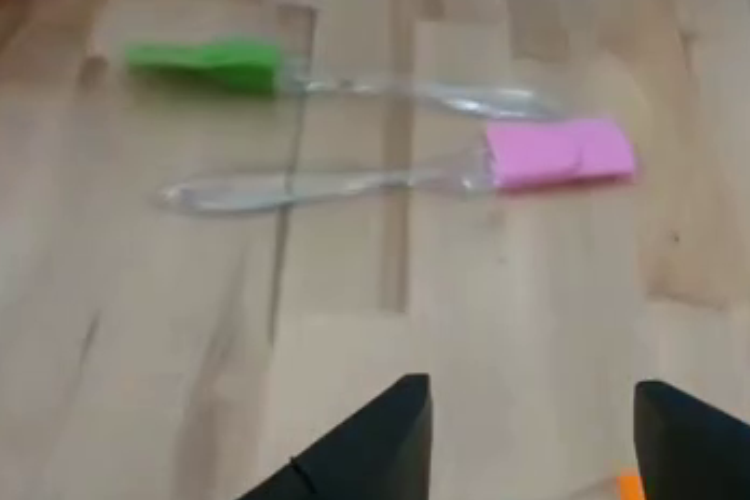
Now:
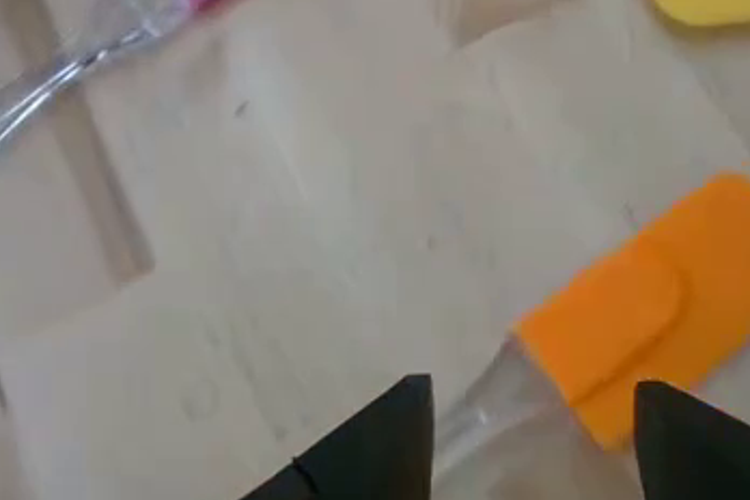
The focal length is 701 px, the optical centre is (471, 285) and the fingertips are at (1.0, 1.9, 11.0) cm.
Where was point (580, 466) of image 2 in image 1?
out of view
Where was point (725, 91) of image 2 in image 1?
out of view
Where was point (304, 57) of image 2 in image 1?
[552, 252]
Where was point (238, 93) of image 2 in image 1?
[504, 250]
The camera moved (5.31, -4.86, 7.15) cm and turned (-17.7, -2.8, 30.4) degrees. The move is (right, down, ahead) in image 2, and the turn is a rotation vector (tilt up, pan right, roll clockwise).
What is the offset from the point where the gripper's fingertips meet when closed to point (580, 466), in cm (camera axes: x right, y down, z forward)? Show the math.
Match in image 1: out of view, so can't triangulate
Depth by eye ≈ 14.6 cm
Right of the camera = (x - centre x) * depth / focal length = (580 - 471) * 14.6 / 701 = 2.3 cm
Down from the camera = (y - centre y) * depth / focal length = (466 - 285) * 14.6 / 701 = 3.8 cm
Offset = (right, down, depth) - fingertips = (2.3, 3.8, 14.6) - (1.0, 1.9, 11.0) = (1.3, 1.9, 3.6) cm
Between the fingers? no
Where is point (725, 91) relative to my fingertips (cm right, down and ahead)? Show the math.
Match in image 1: out of view, so can't triangulate
Depth by eye ≈ 16.3 cm
Right of the camera = (x - centre x) * depth / focal length = (725 - 471) * 16.3 / 701 = 5.9 cm
Down from the camera = (y - centre y) * depth / focal length = (91 - 285) * 16.3 / 701 = -4.5 cm
Offset = (right, down, depth) - fingertips = (5.9, -4.5, 16.3) - (1.0, 1.9, 11.0) = (4.9, -6.4, 5.3) cm
Between the fingers? no
